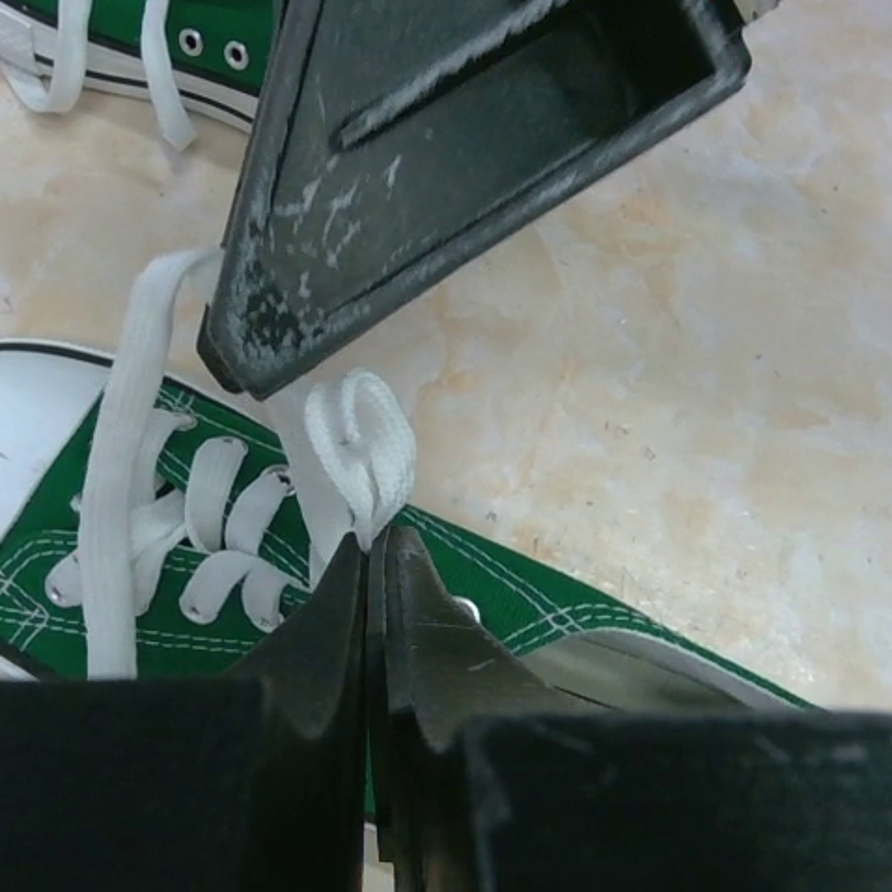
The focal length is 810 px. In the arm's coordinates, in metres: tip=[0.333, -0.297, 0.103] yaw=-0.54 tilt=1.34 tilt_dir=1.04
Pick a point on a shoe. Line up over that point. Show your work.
Shoe: at (64, 38)
Spot straight below the gripper: (388, 654)
Gap right in the picture ≈ -0.112 m
Gap up in the picture ≈ 0.200 m
Picture right, in the arm's axes = (cos(yaw), sin(yaw)) = (cos(-0.54), sin(-0.54)) = (0.858, -0.514)
Picture up, in the arm's axes = (-sin(yaw), cos(yaw)) = (0.514, 0.858)
Move = gap right * picture right + gap up * picture up = -0.112 * (0.858, -0.514) + 0.200 * (0.514, 0.858) = (0.007, 0.229) m
Target = tip + move = (0.333, -0.297) + (0.007, 0.229) = (0.340, -0.068) m
Length of the move = sqrt(0.007^2 + 0.229^2) = 0.229 m
Already lined up (within 0.02 m)? 0.229 >= 0.02, so no
